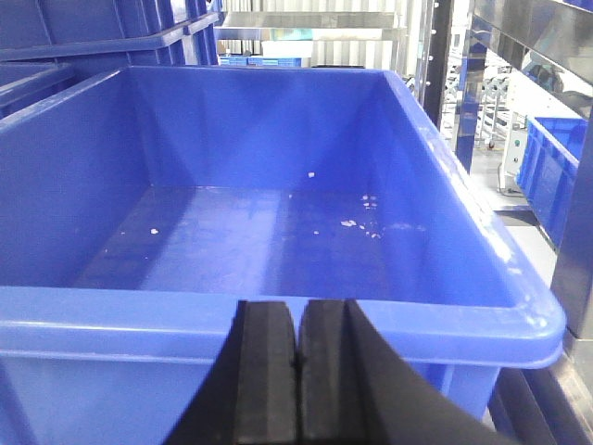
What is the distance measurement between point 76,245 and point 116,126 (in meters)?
0.160

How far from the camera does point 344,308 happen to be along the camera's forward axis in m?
0.104

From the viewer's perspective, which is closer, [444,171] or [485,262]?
[485,262]

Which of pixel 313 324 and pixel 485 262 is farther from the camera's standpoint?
pixel 485 262

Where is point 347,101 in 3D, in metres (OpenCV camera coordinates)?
(0.066, -0.132, 0.584)

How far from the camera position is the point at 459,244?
254 millimetres

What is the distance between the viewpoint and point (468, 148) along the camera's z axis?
3.214ft

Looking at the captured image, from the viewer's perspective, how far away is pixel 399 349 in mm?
176

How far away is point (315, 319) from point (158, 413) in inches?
5.48

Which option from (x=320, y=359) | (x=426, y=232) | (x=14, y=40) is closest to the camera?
(x=320, y=359)

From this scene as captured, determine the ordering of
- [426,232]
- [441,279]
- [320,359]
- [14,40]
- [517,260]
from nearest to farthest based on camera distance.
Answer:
[320,359] < [517,260] < [441,279] < [426,232] < [14,40]

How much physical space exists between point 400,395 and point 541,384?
0.345m

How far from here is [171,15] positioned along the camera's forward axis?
65.8 centimetres

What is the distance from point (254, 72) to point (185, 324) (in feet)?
1.503

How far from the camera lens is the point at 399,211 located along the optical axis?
426 millimetres

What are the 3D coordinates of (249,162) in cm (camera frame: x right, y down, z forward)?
(-6.2, -5.9, 62.5)

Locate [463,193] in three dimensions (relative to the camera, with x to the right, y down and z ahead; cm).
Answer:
(9.6, -0.7, 26.4)

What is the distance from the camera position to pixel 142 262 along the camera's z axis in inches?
19.01

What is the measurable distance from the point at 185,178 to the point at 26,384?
459mm

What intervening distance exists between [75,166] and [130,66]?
0.187 metres

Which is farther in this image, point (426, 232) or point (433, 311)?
point (426, 232)

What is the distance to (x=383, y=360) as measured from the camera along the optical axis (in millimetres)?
85

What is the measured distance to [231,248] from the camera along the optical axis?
0.509 meters
